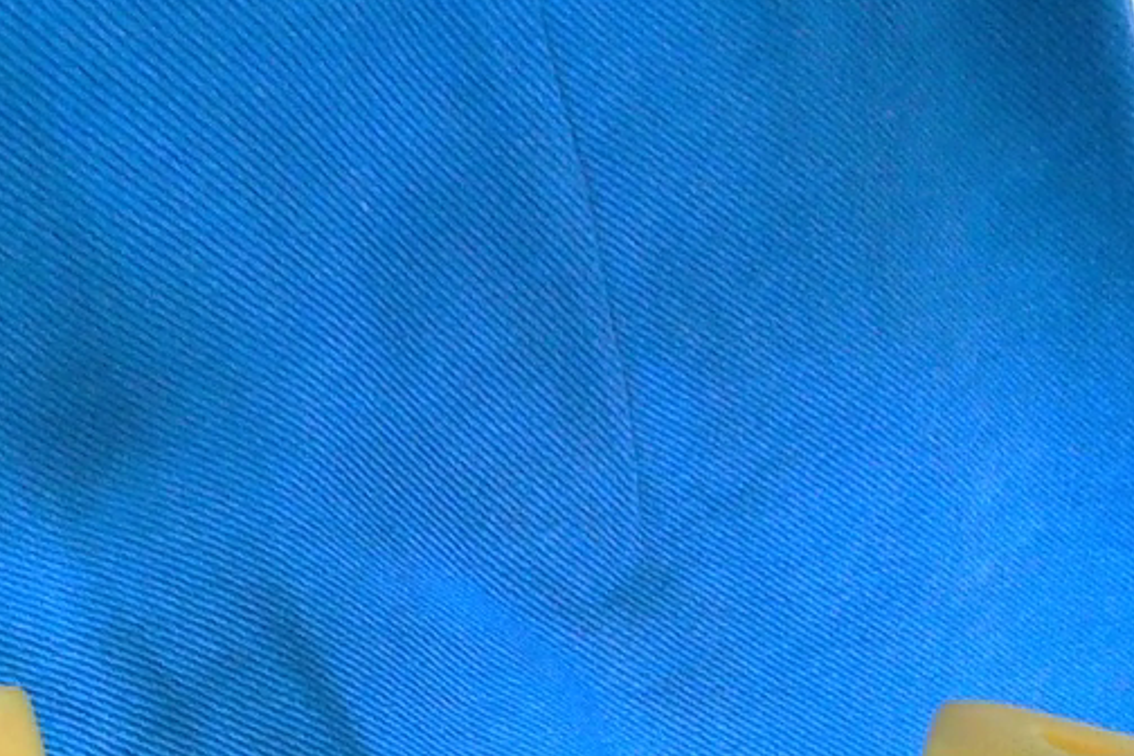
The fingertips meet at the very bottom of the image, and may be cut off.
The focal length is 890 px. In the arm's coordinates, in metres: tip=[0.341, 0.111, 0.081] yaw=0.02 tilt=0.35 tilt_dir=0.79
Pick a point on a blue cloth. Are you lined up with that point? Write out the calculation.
Blue cloth: pixel (493, 356)
Going straight down, the gripper lands at: (412, 587)
Error right in the image ≈ 0.013 m
Error up in the image ≈ 0.034 m
Image right, in the arm's axes = (cos(yaw), sin(yaw)) = (cos(0.02), sin(0.02)) = (1.000, 0.020)
Image up, in the arm's axes = (-sin(yaw), cos(yaw)) = (-0.020, 1.000)
Move = error right * image right + error up * image up = 0.013 * (1.000, 0.020) + 0.034 * (-0.020, 1.000) = (0.012, 0.034) m
Target = tip + move = (0.341, 0.111) + (0.012, 0.034) = (0.353, 0.145) m
Length of the move = sqrt(0.012^2 + 0.034^2) = 0.036 m
Lined up (within 0.02 m)? 0.036 >= 0.02, so no
